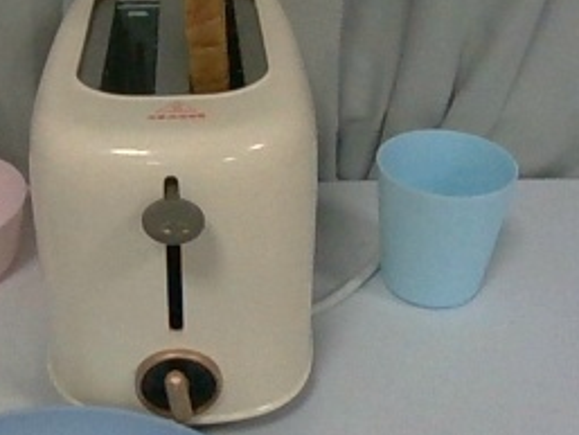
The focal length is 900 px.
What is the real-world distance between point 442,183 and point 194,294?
0.208 m

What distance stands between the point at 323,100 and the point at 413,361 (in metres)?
0.178

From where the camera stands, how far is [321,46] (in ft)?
1.797

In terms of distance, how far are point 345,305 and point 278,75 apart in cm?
16.9

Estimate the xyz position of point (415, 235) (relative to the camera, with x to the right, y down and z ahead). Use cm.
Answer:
(6.7, 0.9, 50.1)

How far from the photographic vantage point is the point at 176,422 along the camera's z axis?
0.414 metres

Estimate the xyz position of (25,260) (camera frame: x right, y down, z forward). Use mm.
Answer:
(-163, 27, 541)

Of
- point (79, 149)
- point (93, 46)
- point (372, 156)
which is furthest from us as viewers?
point (372, 156)

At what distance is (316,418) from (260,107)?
164 millimetres

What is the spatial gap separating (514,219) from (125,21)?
0.291 m

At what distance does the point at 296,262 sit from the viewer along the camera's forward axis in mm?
399

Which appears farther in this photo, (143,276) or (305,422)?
(305,422)

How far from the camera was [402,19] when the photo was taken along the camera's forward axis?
56.0 centimetres

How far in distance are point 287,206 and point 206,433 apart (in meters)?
0.130

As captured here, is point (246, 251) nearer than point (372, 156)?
Yes

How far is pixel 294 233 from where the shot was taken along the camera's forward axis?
0.392 metres

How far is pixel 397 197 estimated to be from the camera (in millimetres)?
497

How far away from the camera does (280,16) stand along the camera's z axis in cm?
48.4

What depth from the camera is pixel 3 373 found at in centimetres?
46.3

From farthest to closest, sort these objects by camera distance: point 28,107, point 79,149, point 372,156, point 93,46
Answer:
point 372,156 > point 28,107 > point 93,46 > point 79,149

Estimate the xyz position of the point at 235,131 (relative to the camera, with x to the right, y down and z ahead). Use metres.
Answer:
(-0.023, -0.035, 0.367)

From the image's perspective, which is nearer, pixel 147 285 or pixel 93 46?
pixel 147 285

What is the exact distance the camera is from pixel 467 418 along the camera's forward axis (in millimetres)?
462
